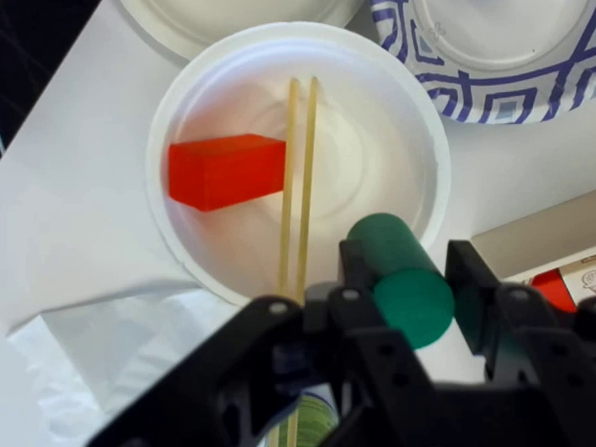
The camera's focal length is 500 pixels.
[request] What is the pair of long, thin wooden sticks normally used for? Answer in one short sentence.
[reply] They look like chopsticks, which are used for picking up food.
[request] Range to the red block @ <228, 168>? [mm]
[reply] Approximately 250 mm
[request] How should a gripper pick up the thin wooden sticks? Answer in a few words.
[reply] Gently, near the middle, without snapping them.
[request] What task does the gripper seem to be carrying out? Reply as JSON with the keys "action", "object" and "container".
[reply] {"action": "moving into or out of a container", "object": "green cylinder", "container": "white bowl"}
